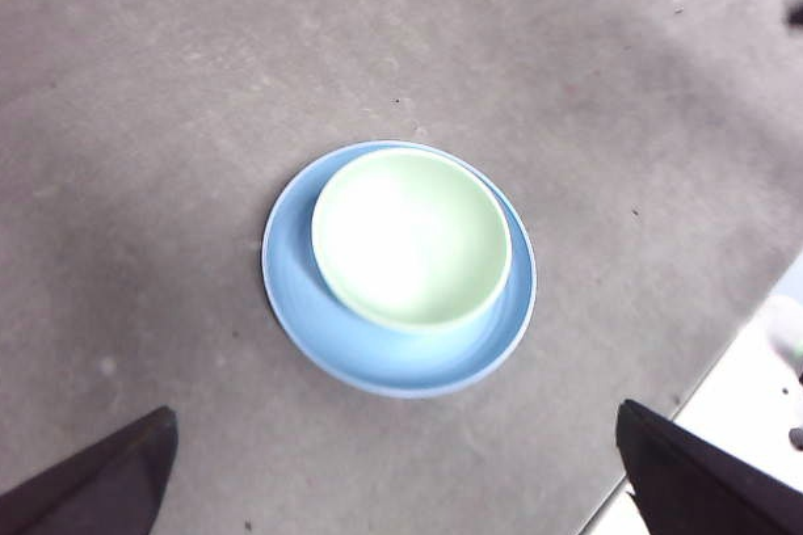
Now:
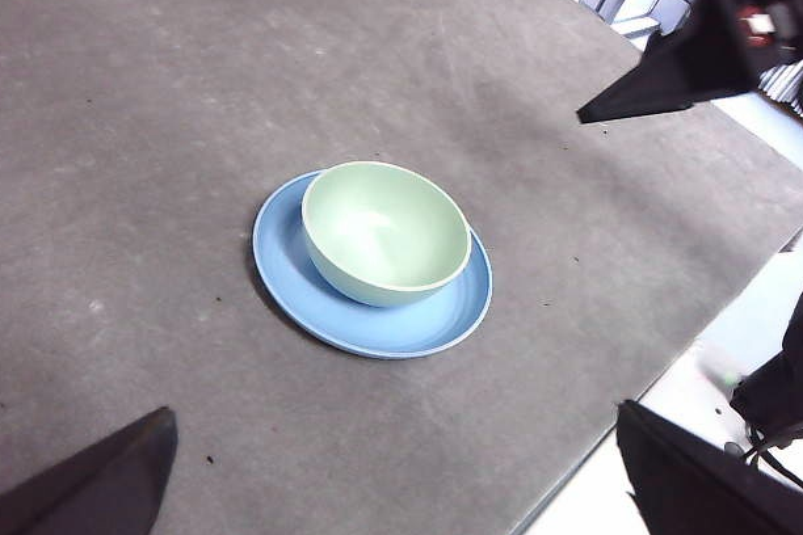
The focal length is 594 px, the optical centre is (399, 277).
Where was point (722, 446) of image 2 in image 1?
[786, 434]
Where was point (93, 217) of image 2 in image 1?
[86, 250]
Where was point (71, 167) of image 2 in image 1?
[51, 185]
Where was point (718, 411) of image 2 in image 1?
[785, 390]
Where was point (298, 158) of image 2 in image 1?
[305, 123]
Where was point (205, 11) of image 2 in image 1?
out of view
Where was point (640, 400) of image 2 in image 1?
[700, 388]
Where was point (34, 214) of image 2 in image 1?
[23, 258]
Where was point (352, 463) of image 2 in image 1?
[391, 510]
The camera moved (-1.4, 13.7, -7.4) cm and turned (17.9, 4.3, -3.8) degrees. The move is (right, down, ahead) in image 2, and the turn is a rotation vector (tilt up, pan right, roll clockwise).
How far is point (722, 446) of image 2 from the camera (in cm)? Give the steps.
In image 1: (786, 434)
Lens distortion: small
Corrected for the turn = (786, 434) rotated by (-17.9, -4.3, 3.8) degrees = (759, 673)
Parallax in y = 673 - 446 = 227 px
Pixels from centre = 673 - 277 = 396 px
Depth = (focal length · move down - pixels from centre · move ahead) / parallax = (594 · 13.7 - 396 · (-7.4)) / 227 = (8137.8 - (-2930.4)) / 227 = 11068.2 / 227 = 48.8 cm
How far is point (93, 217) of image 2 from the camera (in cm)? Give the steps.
In image 1: (86, 250)
Lens distortion: small
Corrected for the turn = (86, 250) rotated by (-17.9, -4.3, 3.8) degrees = (12, 418)
Parallax in y = 418 - 217 = 201 px
Pixels from centre = 418 - 277 = 141 px
Depth = (focal length · move down - pixels from centre · move ahead) / parallax = (594 · 13.7 - 141 · (-7.4)) / 201 = (8137.8 - (-1043.4)) / 201 = 9181.2 / 201 = 45.7 cm
